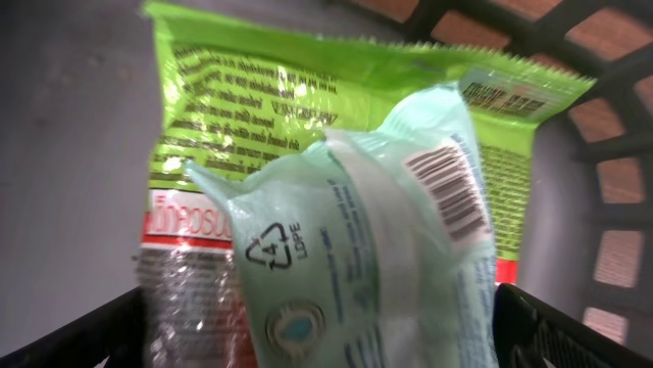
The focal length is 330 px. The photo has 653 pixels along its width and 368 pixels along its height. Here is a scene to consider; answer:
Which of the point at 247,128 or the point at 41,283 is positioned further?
the point at 41,283

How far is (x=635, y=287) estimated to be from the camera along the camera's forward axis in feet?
0.343

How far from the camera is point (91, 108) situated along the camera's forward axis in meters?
0.110

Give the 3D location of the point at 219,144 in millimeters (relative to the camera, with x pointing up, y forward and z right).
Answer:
(10, 79, -26)

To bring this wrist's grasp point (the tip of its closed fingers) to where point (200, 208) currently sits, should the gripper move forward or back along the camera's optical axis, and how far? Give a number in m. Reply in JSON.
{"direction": "back", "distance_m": 0.018}

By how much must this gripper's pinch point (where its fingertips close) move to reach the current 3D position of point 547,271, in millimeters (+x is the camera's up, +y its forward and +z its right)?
(0, 33, 87)

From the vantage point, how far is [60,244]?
108 millimetres

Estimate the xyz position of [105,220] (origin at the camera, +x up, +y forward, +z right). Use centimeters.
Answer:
(-1.2, 11.0, -7.4)

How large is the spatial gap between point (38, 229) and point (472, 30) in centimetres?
15.6

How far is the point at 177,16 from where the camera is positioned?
0.246ft

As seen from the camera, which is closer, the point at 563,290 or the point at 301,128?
the point at 301,128

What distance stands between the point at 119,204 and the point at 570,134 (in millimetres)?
161

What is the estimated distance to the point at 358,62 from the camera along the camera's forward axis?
90 millimetres

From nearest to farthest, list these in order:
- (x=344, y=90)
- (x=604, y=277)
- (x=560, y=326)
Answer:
(x=560, y=326)
(x=344, y=90)
(x=604, y=277)

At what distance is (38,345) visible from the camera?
2.46 inches

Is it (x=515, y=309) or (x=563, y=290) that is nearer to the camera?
(x=515, y=309)

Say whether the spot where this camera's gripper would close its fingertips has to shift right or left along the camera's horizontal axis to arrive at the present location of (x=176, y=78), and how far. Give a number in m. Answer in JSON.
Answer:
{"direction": "left", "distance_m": 0.036}

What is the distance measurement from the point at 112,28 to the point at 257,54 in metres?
0.066

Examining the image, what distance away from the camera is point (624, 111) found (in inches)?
4.05

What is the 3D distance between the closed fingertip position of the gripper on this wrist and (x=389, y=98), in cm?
6.3

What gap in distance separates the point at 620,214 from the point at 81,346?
0.159 m

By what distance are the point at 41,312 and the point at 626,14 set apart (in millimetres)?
193

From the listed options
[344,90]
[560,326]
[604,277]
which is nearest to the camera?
[560,326]

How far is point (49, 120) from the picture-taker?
0.356 ft

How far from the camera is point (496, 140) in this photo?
114 mm

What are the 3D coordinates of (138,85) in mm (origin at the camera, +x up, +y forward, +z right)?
(34, 113, -65)
